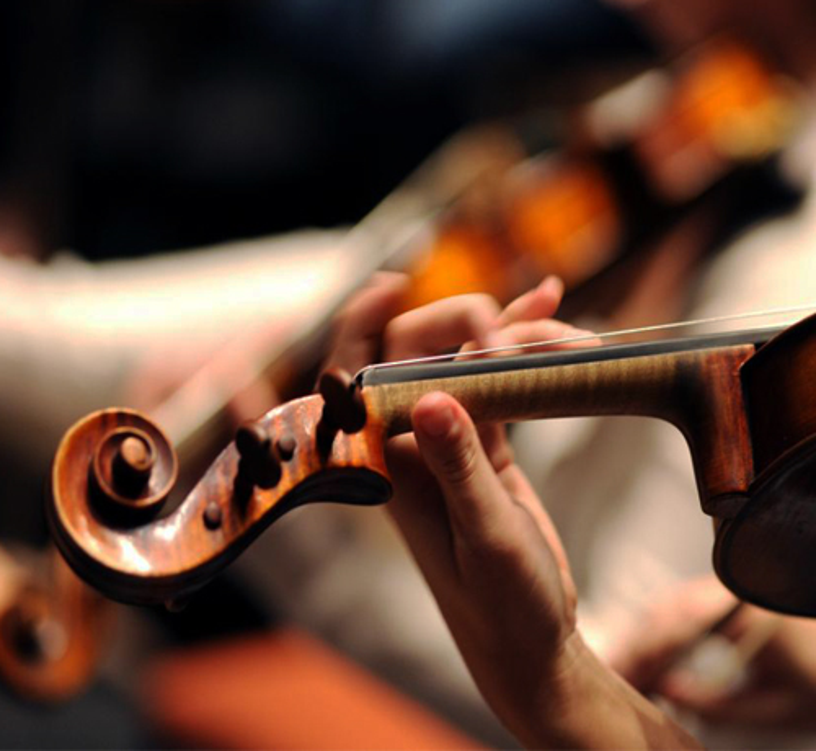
- What is the real-world size of the scroll volute spiral near (212, 511) at its longest, in cm? A rough figure will do. Number only.
= 11
- Would you mind estimating how wide the violin neck near (601, 392) is, in cm? A rough figure will do. Number only.
= 2
- Please tell me the depth of the scroll volute spiral near (212, 511) as seen from the camera. [cm] A rough figure will do. Number only.
= 54
- real length of the violin neck near (601, 392), in cm? A rough figure will do. Number only.
= 13
- The violin neck near (601, 392) to the scroll volute spiral near (212, 511), how far, in cm? A rough figure will do. Number only.
= 14
- How much distance separates the camera from the violin neck near (601, 392), in cm? A rough figure will do. Number only.
= 57
